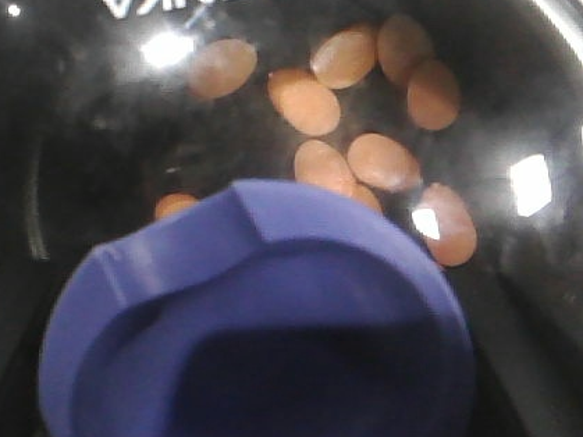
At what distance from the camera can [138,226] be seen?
22.9cm

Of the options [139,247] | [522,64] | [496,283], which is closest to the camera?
[139,247]

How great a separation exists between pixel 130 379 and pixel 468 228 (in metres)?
0.164

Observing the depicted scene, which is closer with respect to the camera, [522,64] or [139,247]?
[139,247]

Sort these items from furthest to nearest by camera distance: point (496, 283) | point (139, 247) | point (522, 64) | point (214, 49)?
1. point (214, 49)
2. point (522, 64)
3. point (496, 283)
4. point (139, 247)

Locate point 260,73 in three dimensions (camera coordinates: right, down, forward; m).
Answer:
(-0.010, -0.047, 0.218)

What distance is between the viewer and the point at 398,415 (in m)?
0.091

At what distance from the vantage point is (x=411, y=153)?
22.5 cm

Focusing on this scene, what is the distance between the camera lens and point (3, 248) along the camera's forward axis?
20.7 centimetres

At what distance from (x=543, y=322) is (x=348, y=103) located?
0.136 metres

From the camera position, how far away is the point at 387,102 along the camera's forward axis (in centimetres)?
22.1

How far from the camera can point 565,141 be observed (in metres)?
0.151

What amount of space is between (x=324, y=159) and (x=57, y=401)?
150mm

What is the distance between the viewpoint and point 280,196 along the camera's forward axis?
8.4 cm

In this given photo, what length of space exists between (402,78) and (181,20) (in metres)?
0.072

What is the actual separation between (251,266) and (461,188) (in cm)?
15.5

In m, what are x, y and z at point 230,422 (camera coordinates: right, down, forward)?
(-0.008, 0.026, 0.090)

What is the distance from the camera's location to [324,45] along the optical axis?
0.705ft

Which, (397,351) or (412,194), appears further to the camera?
(412,194)

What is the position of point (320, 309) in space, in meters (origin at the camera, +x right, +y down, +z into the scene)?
(0.004, 0.011, 0.088)

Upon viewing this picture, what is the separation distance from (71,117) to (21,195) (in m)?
0.030

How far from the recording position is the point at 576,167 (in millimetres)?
152

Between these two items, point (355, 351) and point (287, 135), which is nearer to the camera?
point (355, 351)
